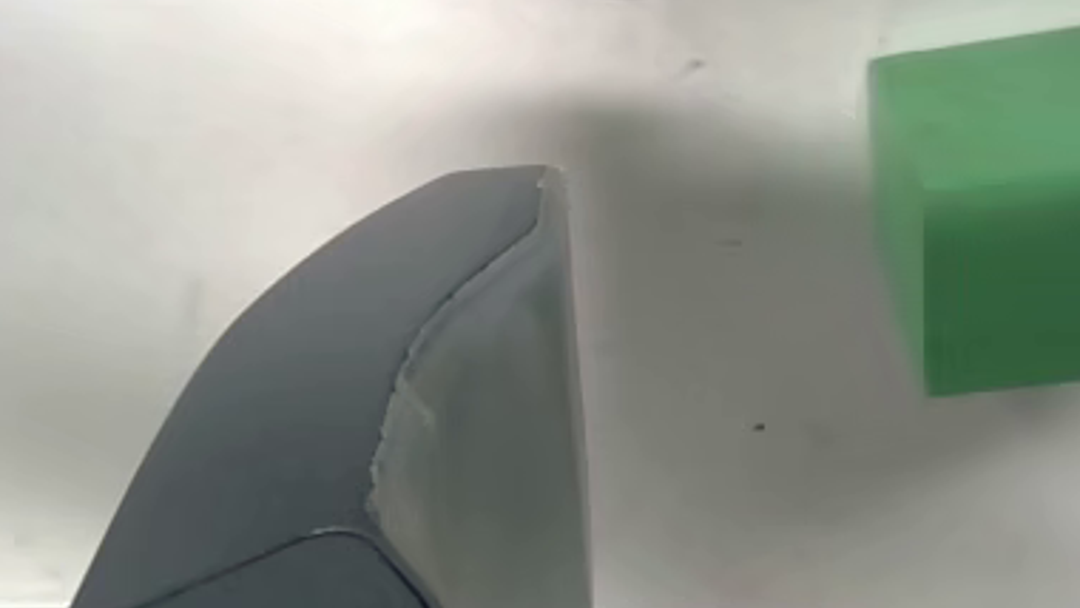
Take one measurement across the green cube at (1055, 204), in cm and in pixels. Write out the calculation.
Physical size ≈ 5.5 cm
Opposite edges: (1036, 33), (1076, 383)
Apparent size = √((1076 − 1036)² + (383 − 33)²) = 352 px
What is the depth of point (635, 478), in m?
0.242
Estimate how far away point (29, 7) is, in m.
0.180
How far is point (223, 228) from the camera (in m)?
0.206
